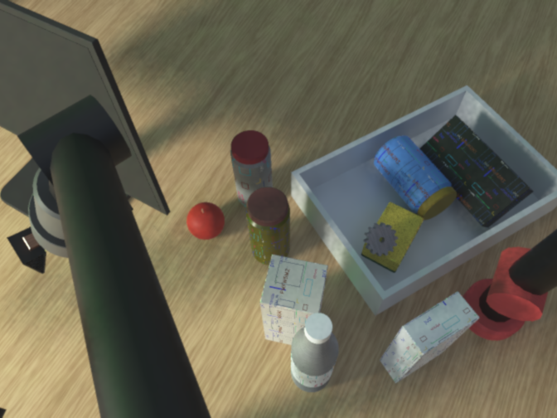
**Question:** Work out whether the box at (290, 296) or the jar at (250, 163) is the more distant one. Use a full sentence.
**Answer:** Of the box at (290, 296) and the jar at (250, 163), the one sitting further away is the jar.

**Question:** depth from camera for the gear at (375, 237)
Use a full sentence.
**Answer:** The camera depth at the gear at (375, 237) is 77.5 cm.

**Question:** How far is the bottle at (313, 353) from where the picture was taken? Use a full sentence.
**Answer:** The bottle at (313, 353) is at a depth of 58.6 cm.

**Question:** The gear at (375, 237) is how far from point (296, 250)? Use a full sentence.
**Answer:** The distance from point (296, 250) to the gear at (375, 237) is 14.3 cm.

**Question:** Compute the depth of point (443, 241) in camera coordinates. Use a full sentence.
**Answer:** Measured from the camera, point (443, 241) is 84.6 cm away.

**Question:** the depth at point (456, 75)? Use a full sentence.
**Answer:** The image puts point (456, 75) at a depth of 103.9 cm.

**Question:** So how far away from us is point (292, 221) in this picture? Use a full sentence.
**Answer:** The depth of point (292, 221) is 87.4 cm.

**Question:** Estimate the distance between the camera and point (77, 119). Use a full sentence.
**Answer:** Point (77, 119) lies at roughly 34.3 cm from the camera.

